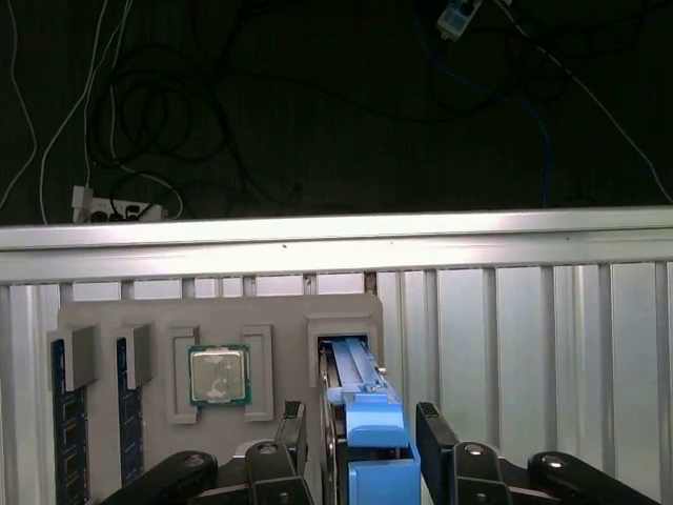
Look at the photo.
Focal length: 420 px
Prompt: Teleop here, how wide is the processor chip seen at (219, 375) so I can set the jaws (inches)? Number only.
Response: 1.4

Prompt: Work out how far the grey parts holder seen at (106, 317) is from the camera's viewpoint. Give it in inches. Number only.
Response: 10.4

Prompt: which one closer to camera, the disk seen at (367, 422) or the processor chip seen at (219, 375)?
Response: disk

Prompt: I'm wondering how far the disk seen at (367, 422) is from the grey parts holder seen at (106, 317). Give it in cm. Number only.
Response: 21.0

